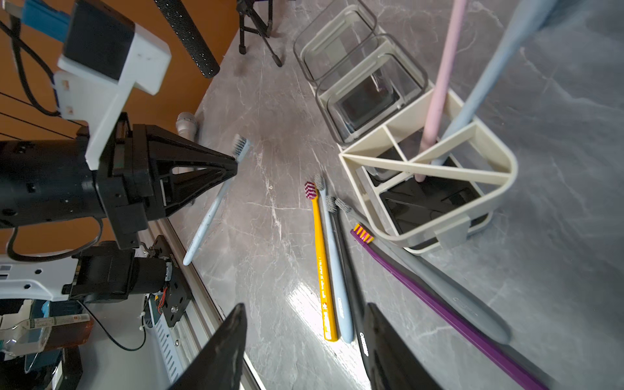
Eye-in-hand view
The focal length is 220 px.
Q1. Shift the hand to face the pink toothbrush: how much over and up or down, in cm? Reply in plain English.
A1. 8.3 centimeters right and 7.6 centimeters up, then it's aligned.

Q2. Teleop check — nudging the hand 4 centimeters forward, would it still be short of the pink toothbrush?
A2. yes

